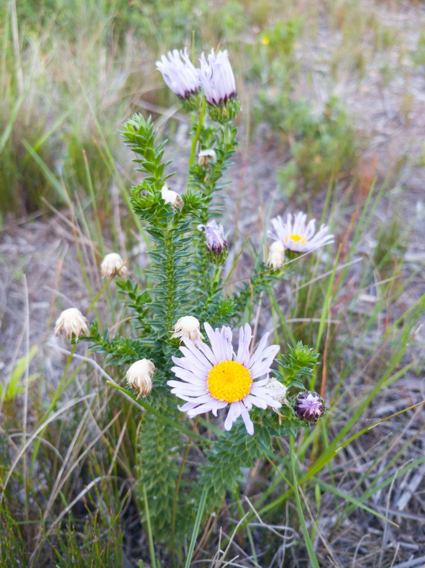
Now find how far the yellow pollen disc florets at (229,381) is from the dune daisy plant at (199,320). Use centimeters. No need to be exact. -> 3 centimetres
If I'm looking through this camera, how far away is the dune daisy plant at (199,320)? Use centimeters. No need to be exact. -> 23 centimetres
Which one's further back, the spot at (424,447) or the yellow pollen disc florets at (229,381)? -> The spot at (424,447)
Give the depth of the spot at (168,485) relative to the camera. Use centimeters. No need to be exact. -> 26 centimetres
